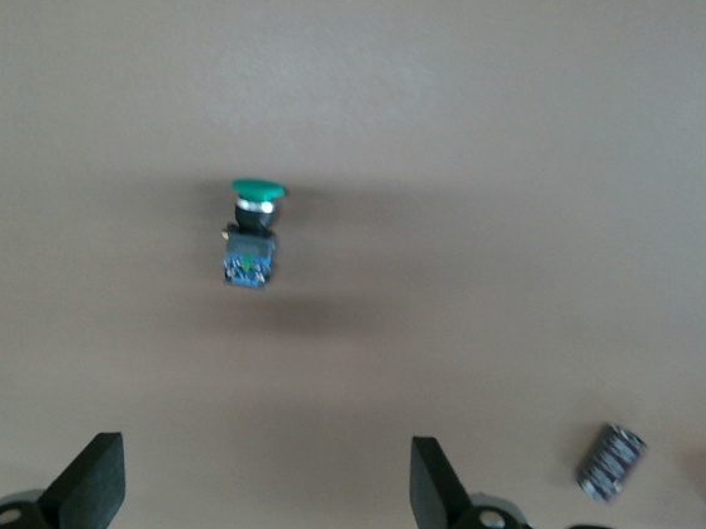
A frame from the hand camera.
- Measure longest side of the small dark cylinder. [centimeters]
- about 6.5 centimeters
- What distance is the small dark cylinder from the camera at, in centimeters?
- about 41.7 centimeters
